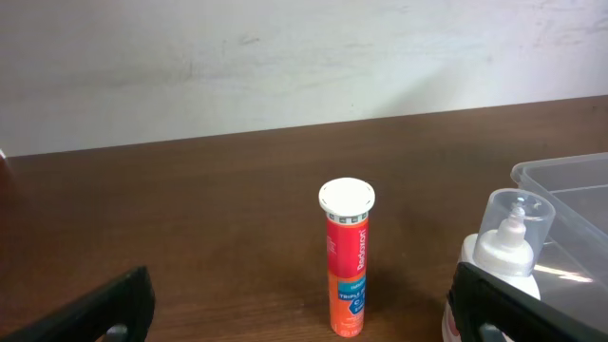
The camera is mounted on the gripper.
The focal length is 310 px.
Suppose the container at <568, 180> moved straight down the image without any sideways drift. Would it end up in the left half of the frame? -> No.
Sorting the image centre and the container at <568, 180> by x descending, which comes first, the centre or the object? -> The object.
